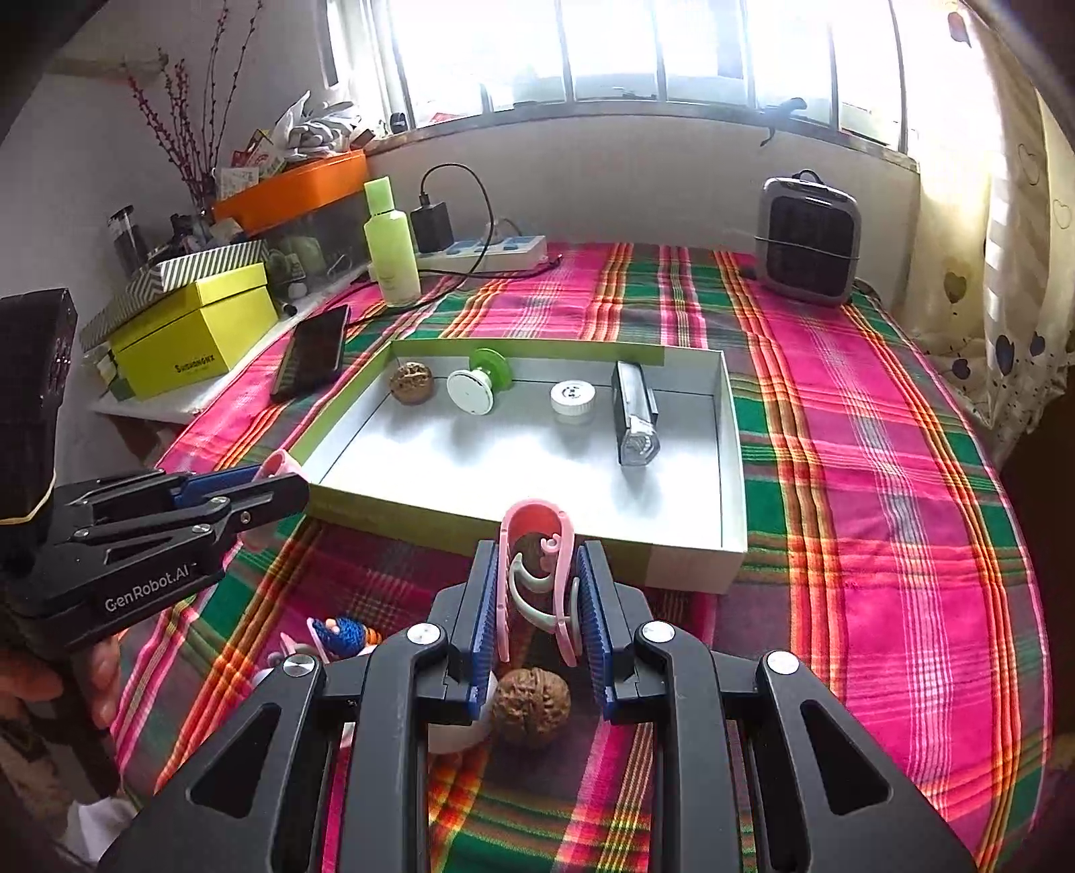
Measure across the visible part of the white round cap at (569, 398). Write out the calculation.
Physical span ≈ 2.6 cm
Opposite edges: (550, 398), (594, 398)
Apparent span = 594 - 550 = 44 px
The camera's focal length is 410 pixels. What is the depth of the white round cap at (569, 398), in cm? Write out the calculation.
Depth = focal length × physical span / apparent span = 410 × 2.6 / 44 = 24.2 cm
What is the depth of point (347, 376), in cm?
34.4
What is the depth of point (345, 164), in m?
0.49
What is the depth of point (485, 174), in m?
0.57
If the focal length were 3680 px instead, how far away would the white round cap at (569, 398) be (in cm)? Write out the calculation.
Depth = focal length × physical span / apparent span = 3680 × 2.6 / 44 = 217.5 cm
